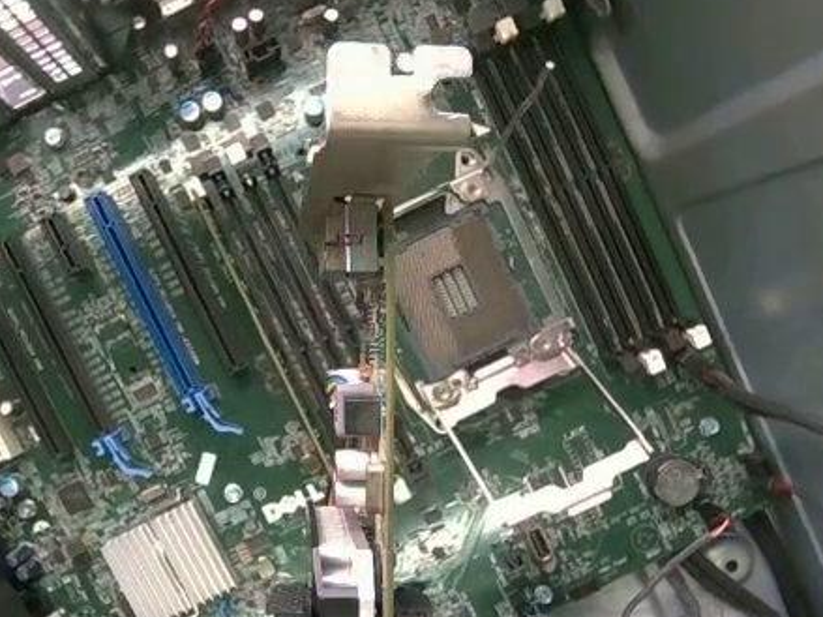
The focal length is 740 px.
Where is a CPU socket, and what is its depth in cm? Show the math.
Pixel: (462, 293)
Edge pixels: (425, 205), (482, 360)
Span in the image = √((482 − 425)² + (360 − 205)²) = 165 px
Physical span ≈ 6.8 cm
Distance from the camera = focal length × physical span ÷ span in the image = 740 × 6.8 ÷ 165 = 30.5 cm
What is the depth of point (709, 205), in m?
0.277
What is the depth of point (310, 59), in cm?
30.1
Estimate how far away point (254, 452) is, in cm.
31.2
